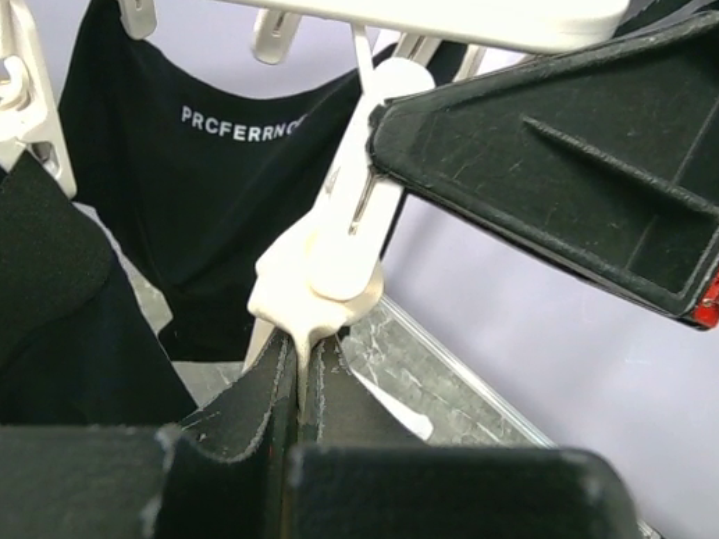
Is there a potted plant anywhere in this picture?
No, there is no potted plant in view.
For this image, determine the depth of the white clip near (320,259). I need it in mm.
130
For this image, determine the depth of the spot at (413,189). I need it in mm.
125
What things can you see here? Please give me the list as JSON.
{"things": ["white plastic clips", "white hanging frame", "black fabric with white lettering", "black gripper parts", "pale wall", "grey marbled floor"]}
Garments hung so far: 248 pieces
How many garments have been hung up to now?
248 pieces
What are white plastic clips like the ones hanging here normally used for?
They are normally used to hold laundry in place while it hangs to dry.
